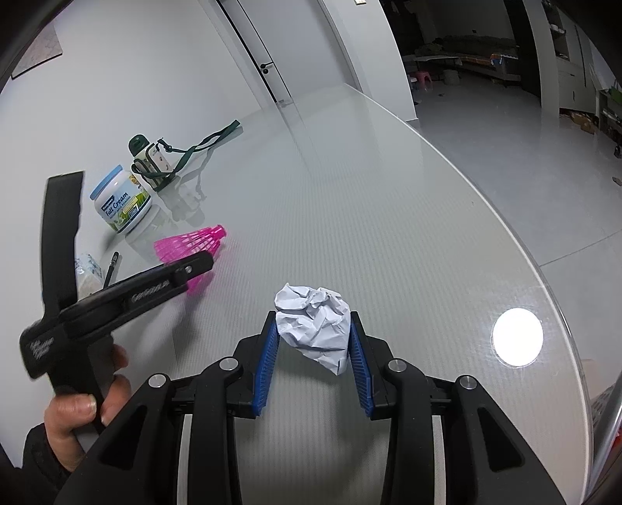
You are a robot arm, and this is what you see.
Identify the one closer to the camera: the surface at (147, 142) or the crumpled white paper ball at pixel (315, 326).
crumpled white paper ball at pixel (315, 326)

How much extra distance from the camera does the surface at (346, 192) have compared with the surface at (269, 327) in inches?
4.4

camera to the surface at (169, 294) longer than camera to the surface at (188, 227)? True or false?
False

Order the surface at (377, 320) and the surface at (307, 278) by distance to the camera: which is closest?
surface at (377, 320)

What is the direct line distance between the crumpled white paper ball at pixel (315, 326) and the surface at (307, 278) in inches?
2.5

